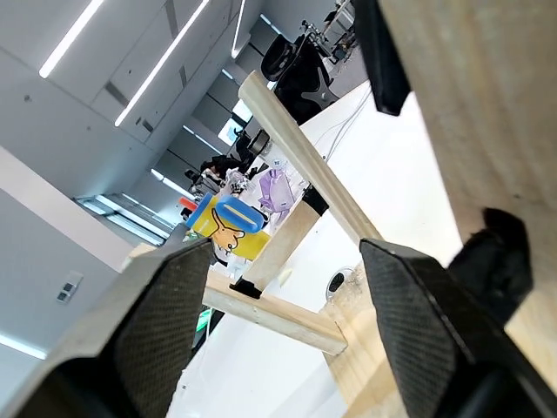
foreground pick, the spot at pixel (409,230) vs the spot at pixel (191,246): the spot at pixel (191,246)
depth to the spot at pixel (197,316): 83 mm
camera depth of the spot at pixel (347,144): 522 mm
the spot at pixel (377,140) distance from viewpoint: 433 mm
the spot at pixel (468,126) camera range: 68 mm
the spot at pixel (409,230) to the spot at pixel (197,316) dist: 246 mm
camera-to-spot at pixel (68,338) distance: 47 mm
